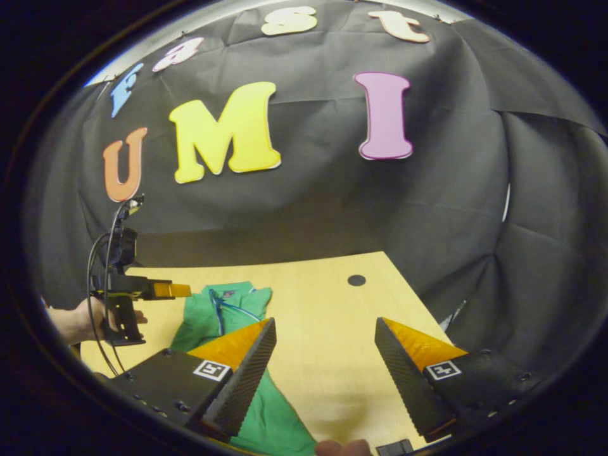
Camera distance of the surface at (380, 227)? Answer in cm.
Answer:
63.4cm.
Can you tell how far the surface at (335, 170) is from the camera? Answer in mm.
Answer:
514mm.
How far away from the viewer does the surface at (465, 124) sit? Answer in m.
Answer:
0.387m.
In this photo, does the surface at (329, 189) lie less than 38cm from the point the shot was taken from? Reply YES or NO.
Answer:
NO.
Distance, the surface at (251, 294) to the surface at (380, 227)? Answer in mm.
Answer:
468mm.
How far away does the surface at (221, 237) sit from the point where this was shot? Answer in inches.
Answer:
24.4in.
